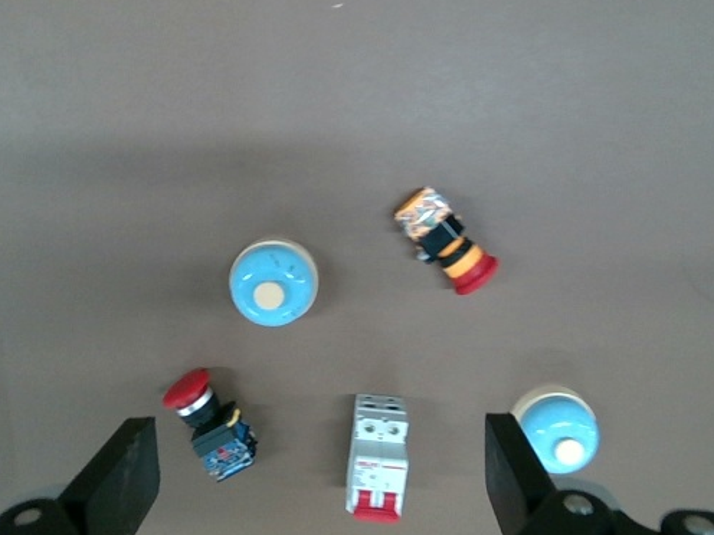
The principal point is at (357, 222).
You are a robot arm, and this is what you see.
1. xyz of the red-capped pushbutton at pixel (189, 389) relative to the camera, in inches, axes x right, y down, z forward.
[-4.8, 4.8, 15.9]
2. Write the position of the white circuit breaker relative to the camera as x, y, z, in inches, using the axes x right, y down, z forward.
[0.5, 6.5, 14.9]
